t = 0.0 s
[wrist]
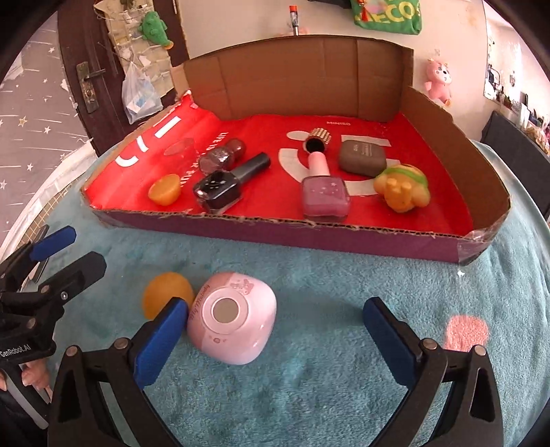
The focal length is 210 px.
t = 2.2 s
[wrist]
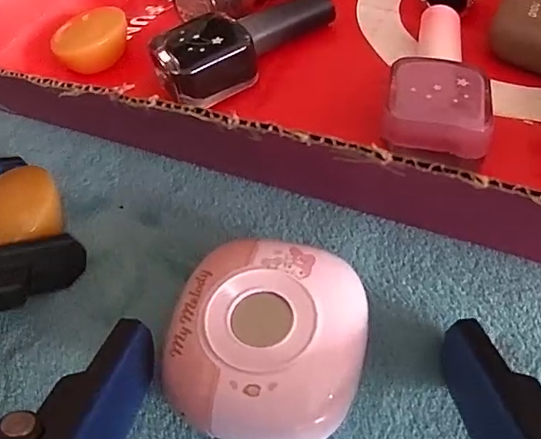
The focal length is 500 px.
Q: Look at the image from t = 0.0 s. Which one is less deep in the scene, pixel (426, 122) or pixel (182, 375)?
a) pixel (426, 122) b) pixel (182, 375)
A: b
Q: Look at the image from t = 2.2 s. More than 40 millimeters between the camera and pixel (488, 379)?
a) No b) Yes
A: b
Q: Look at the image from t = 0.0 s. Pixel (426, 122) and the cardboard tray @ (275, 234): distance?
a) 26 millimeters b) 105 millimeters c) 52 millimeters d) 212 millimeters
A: d
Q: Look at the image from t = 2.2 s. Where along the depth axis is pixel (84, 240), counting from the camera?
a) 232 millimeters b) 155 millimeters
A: b
